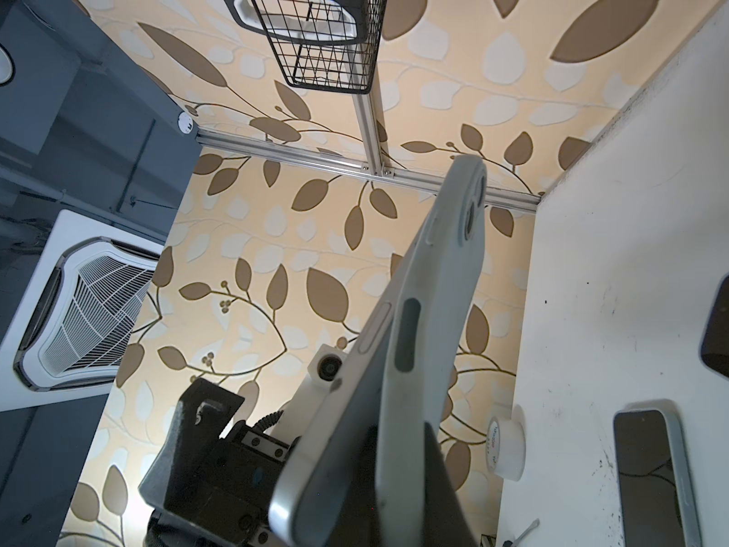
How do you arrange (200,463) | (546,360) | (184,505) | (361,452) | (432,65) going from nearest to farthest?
1. (361,452)
2. (184,505)
3. (200,463)
4. (432,65)
5. (546,360)

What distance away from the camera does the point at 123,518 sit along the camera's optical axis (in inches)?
30.87

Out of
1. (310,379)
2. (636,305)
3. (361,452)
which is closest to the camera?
(361,452)

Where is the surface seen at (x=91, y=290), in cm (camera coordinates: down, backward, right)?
(8.8, -196.6, -154.7)

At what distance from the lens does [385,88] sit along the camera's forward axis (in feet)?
1.812

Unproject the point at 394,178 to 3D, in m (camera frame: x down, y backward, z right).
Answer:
(-0.243, -0.820, 0.088)

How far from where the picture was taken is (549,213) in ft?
1.999

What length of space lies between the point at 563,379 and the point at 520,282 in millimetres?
346

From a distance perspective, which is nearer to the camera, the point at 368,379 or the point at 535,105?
the point at 368,379

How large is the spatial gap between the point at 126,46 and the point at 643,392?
1012 mm

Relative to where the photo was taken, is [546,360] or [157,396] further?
[157,396]

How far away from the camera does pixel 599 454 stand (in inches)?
12.82

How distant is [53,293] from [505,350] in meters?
2.212

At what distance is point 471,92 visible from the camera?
0.499m

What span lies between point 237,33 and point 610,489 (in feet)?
2.624

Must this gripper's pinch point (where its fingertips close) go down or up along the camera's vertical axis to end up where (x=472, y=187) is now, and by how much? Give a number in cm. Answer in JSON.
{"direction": "up", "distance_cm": 7.9}

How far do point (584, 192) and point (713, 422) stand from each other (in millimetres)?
371

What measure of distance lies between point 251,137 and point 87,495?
903 mm

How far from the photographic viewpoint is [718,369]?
0.197 m

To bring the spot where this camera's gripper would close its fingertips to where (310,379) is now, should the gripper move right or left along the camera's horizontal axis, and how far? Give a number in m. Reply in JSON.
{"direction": "left", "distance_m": 0.056}

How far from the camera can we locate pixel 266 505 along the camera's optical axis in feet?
0.727

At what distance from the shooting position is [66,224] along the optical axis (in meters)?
1.786

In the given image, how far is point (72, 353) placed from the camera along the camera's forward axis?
1937 mm

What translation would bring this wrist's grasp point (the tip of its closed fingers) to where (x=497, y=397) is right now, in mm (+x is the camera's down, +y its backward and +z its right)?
(226, -604, 307)

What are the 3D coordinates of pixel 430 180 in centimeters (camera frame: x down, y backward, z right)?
(-23.2, -79.5, 18.0)

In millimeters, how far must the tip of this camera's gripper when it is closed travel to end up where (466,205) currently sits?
79

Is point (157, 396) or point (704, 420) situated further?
point (157, 396)
